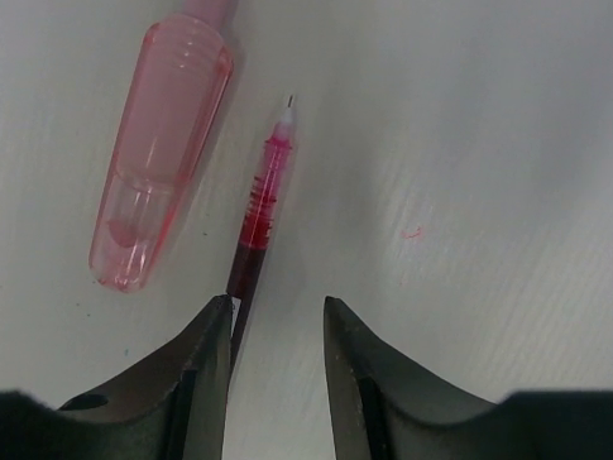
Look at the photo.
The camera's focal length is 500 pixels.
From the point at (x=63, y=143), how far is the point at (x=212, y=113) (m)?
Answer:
0.052
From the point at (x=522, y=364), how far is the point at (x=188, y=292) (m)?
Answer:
0.118
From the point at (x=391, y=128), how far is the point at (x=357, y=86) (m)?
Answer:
0.017
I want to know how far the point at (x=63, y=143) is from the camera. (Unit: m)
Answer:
0.157
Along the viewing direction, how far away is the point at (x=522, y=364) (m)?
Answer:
0.173
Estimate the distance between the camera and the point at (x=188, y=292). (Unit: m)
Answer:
0.168
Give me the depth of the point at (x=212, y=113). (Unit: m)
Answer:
0.149
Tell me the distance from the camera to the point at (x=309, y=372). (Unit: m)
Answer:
0.174
